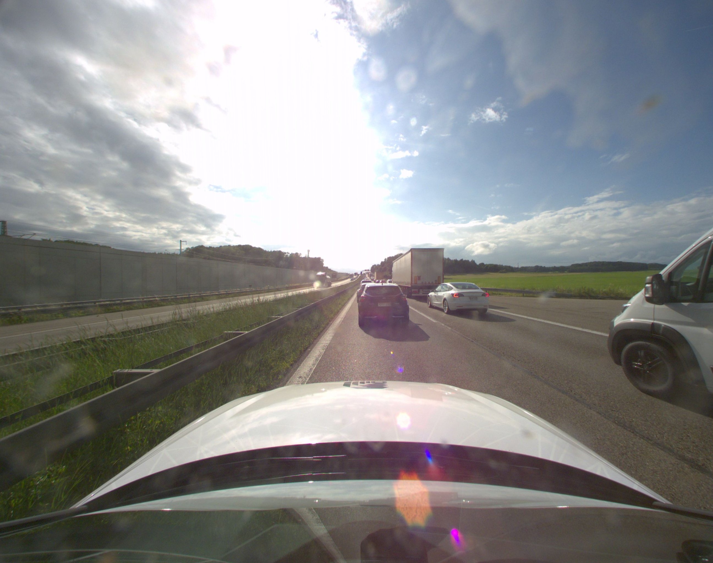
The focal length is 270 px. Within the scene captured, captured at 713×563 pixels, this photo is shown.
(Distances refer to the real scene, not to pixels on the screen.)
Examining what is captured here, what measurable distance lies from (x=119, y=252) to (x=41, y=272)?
277 inches

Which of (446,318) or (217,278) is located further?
(217,278)

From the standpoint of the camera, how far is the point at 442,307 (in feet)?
41.9

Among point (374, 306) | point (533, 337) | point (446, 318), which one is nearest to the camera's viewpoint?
point (533, 337)

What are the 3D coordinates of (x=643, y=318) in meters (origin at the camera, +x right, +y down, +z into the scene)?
(3.72, 0.50, 3.52)

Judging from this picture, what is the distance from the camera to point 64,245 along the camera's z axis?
2217 cm

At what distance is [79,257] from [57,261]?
181 cm

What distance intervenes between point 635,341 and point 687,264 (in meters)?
1.14

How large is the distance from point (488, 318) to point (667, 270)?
24.7 ft

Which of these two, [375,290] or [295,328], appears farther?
[375,290]

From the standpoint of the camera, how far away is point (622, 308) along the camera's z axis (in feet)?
12.8

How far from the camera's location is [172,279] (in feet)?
113

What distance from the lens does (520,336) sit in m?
7.09

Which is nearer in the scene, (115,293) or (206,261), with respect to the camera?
(115,293)

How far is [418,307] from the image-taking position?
14.8m

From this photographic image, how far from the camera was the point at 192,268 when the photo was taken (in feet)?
126

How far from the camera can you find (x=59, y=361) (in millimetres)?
3490

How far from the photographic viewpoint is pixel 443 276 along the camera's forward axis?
20.7 metres

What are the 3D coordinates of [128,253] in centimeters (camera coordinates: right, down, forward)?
(-2458, -279, 2813)

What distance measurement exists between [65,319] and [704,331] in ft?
83.5

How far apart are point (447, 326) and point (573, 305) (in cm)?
1134

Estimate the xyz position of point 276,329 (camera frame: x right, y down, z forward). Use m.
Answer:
(-1.90, 1.10, 5.99)

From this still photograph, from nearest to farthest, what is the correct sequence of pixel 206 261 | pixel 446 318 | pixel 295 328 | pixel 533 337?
pixel 295 328 → pixel 533 337 → pixel 446 318 → pixel 206 261
